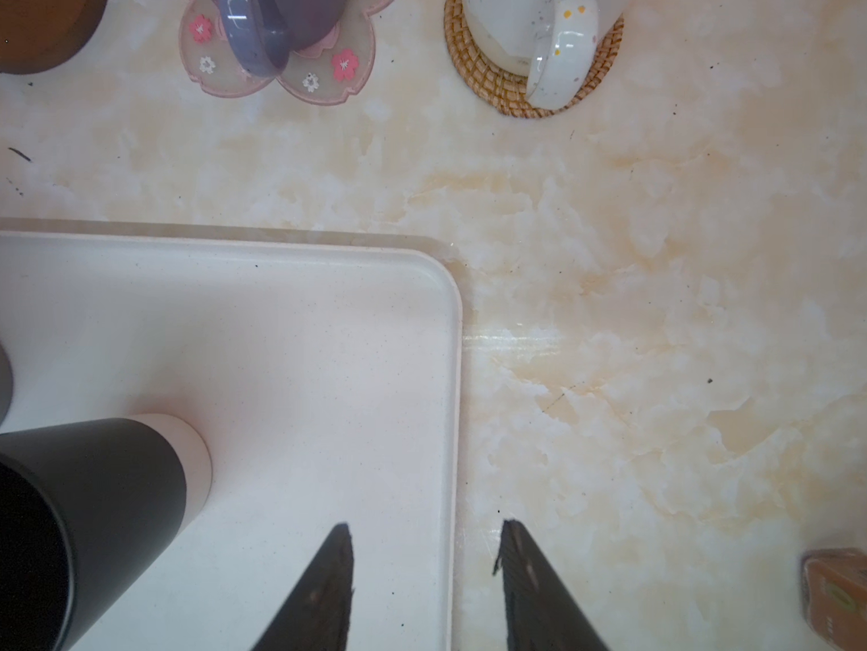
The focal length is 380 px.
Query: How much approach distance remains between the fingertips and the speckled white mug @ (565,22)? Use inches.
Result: 4
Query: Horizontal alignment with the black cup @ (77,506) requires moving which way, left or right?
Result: left
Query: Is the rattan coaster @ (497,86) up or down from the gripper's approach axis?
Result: up
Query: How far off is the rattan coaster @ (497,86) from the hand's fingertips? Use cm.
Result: 23
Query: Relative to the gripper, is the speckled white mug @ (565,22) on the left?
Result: no
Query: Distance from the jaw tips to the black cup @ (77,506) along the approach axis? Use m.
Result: 0.03
